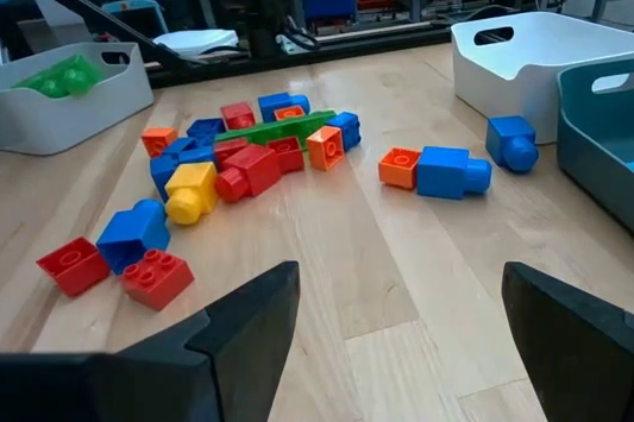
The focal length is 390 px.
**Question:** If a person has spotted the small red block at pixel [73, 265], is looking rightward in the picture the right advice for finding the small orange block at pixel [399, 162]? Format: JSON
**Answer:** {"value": "yes"}

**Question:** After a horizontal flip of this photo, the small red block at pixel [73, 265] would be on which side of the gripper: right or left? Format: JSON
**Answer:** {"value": "right"}

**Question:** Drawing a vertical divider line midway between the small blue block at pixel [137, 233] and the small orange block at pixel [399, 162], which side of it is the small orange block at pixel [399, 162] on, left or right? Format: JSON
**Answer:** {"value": "right"}

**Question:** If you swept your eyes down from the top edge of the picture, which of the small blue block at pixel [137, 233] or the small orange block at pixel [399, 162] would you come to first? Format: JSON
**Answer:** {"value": "the small orange block"}

